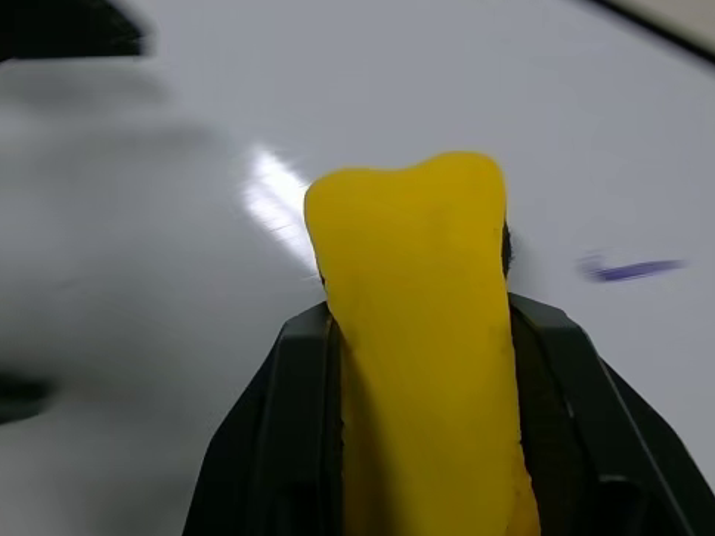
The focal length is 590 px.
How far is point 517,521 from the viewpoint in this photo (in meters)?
0.078

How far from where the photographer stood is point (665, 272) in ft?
0.375

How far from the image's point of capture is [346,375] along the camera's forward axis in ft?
0.285

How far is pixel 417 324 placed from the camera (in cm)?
8.8

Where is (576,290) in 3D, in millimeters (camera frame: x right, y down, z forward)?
(43, 4, 115)

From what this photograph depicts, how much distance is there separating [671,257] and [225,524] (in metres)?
0.098

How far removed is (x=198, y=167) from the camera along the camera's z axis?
0.457 feet

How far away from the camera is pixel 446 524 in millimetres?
80

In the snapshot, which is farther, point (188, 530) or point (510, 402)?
point (510, 402)

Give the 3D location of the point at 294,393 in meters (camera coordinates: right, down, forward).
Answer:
(-0.008, 0.015, 0.071)

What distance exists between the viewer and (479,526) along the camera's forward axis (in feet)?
0.260

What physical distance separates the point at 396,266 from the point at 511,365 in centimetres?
2.3

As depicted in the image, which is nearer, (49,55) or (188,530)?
(188,530)

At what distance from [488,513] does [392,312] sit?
0.031 meters

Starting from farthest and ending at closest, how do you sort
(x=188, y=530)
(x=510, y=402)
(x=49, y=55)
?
(x=49, y=55) > (x=510, y=402) > (x=188, y=530)

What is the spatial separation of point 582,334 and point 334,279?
3.7 cm

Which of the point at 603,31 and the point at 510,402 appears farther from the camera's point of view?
the point at 603,31

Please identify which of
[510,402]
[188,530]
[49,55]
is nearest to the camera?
[188,530]

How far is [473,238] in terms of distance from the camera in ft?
0.305

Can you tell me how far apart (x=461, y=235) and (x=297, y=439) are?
4.4cm

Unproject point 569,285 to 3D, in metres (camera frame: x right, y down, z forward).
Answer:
(0.042, 0.004, 0.115)

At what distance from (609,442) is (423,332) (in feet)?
0.101

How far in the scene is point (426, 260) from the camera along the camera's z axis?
9.2 centimetres
